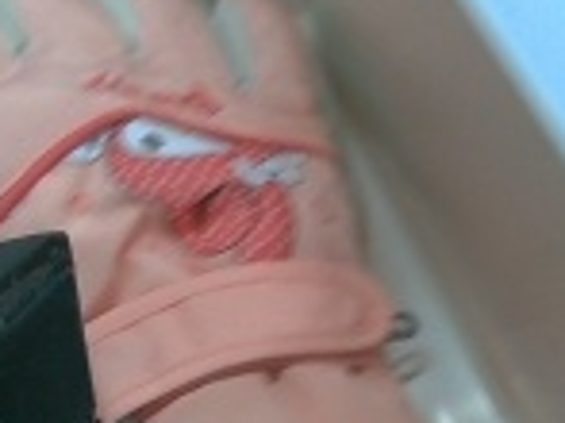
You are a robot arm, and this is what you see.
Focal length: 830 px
Give a pixel on the glove, and its distance along the optical axis in inches. Not visible? Then just say "not visible". 209,367, 6.8 inches
